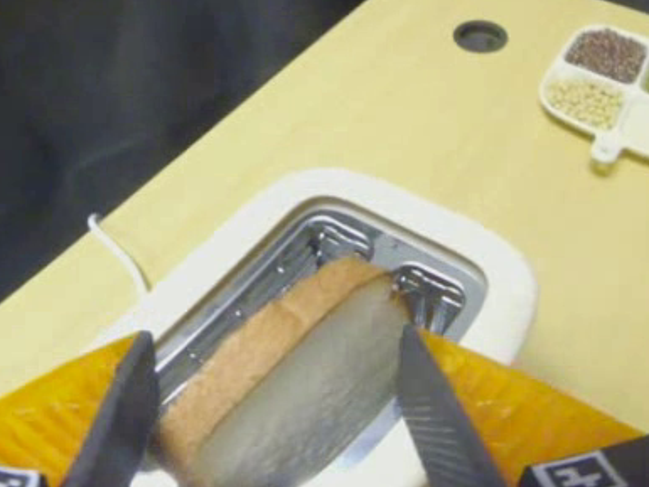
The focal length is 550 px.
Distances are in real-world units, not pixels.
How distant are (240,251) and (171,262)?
0.670 ft

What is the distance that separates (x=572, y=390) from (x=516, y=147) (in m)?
0.220

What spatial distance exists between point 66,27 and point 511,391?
0.586 m

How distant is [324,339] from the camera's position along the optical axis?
0.129 metres

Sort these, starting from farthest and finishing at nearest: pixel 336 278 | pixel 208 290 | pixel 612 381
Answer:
1. pixel 612 381
2. pixel 208 290
3. pixel 336 278

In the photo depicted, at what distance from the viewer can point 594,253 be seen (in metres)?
0.355

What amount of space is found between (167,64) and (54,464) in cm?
63.0

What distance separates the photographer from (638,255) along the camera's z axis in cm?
34.9

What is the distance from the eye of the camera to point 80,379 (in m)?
0.115

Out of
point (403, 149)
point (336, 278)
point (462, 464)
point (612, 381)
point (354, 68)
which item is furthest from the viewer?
point (354, 68)

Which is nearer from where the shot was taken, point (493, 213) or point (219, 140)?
point (493, 213)

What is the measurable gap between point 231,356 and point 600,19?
1.857ft

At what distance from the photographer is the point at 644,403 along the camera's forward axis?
29.1cm

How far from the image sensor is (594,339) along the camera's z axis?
1.055ft

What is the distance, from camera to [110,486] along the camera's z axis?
3.71 inches

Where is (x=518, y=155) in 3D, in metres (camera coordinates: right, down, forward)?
(0.153, -0.073, 0.411)

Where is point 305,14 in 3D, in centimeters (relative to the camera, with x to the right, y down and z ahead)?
(-2.2, -34.6, 67.3)

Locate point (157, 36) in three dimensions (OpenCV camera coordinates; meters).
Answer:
(-0.197, -0.275, 0.586)

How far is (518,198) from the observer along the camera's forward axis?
0.389 meters

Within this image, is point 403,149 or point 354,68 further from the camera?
point 354,68

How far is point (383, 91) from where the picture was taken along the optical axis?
0.468 meters

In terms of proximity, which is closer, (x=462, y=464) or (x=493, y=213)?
(x=462, y=464)

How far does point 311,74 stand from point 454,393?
0.435 meters
